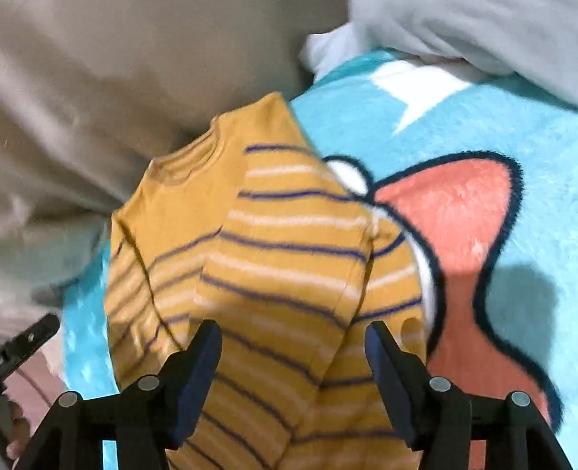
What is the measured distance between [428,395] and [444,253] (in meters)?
0.120

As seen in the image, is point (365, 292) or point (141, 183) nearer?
point (365, 292)

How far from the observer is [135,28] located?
0.192m

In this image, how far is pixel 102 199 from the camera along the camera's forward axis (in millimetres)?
437

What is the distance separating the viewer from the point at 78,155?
32.0cm

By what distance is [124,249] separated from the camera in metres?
0.383

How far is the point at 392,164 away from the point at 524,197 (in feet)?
0.326

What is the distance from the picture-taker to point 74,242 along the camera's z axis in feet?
1.398

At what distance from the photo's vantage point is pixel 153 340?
29.6 cm

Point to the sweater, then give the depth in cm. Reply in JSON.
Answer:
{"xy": [279, 263], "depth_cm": 20.8}

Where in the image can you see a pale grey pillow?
(512, 10)

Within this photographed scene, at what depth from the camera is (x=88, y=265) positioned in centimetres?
48.8

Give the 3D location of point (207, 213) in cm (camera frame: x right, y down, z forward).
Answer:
(-8.4, -2.3, 29.3)

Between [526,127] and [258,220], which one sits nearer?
[526,127]

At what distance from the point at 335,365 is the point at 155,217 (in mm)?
295

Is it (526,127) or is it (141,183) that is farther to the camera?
(141,183)

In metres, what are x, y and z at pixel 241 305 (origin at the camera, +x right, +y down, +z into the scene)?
(-0.036, 0.053, 0.213)

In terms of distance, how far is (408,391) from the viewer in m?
0.067

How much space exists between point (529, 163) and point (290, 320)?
7.65 inches
